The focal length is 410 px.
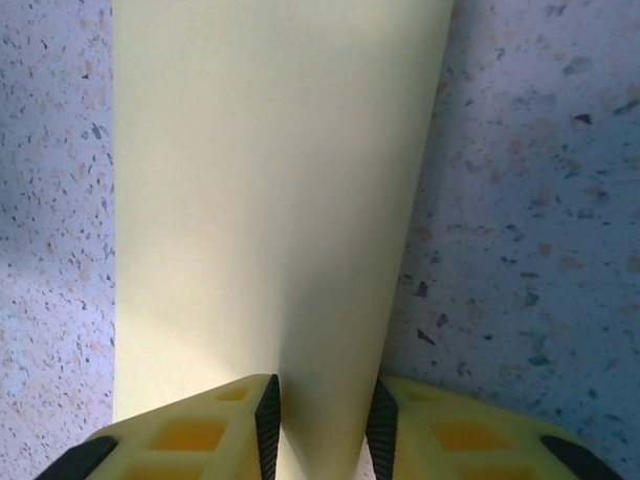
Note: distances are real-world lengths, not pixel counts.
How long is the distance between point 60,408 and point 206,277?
109 millimetres

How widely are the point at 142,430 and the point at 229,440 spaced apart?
0.049 feet

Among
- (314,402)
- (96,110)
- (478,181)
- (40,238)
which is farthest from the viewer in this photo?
(40,238)

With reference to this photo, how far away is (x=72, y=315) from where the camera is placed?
0.147m

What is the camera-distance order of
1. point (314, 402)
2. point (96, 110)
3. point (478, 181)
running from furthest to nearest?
point (96, 110), point (314, 402), point (478, 181)

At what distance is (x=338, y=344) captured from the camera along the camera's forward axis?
93 mm

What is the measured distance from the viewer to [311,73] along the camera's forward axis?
0.281ft

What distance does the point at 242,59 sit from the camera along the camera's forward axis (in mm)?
93

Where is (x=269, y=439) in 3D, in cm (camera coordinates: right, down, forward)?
(-1.0, 4.0, 8.2)

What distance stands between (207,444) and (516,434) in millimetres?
51

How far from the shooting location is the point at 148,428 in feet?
0.216

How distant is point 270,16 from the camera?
0.287 ft

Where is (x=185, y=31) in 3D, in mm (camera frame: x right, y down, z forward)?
(-33, -51, 99)

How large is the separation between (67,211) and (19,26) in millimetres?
60

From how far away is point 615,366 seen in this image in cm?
6.9

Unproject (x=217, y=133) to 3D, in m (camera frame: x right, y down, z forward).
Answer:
(-0.025, -0.026, 0.100)

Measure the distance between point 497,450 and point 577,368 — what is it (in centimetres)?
2.4

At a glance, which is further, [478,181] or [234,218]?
[234,218]

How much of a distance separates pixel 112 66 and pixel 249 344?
3.38 inches

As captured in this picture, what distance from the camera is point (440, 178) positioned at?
3.03 inches

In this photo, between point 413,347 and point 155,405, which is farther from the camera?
point 155,405

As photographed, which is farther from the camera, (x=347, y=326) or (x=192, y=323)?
(x=192, y=323)

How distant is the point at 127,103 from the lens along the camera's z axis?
11.3 centimetres
